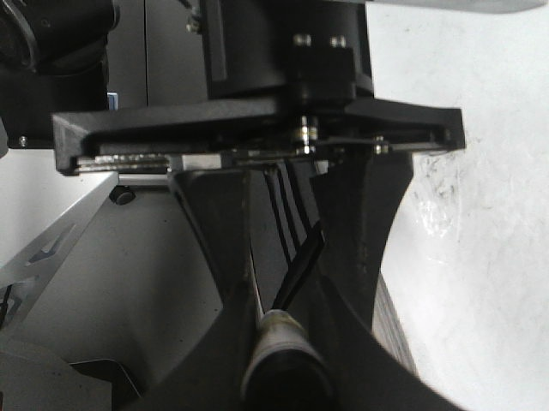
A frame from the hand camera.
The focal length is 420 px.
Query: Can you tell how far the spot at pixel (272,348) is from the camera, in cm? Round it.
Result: Estimated at 8 cm.
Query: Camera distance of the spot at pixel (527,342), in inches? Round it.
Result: That's 9 in.
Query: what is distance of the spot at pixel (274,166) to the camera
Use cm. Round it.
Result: Maybe 17 cm.
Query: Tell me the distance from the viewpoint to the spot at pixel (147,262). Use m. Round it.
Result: 1.20 m, roughly.
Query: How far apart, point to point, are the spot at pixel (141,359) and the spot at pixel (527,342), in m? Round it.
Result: That's roughly 1.01 m.
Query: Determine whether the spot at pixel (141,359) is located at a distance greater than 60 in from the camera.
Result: no
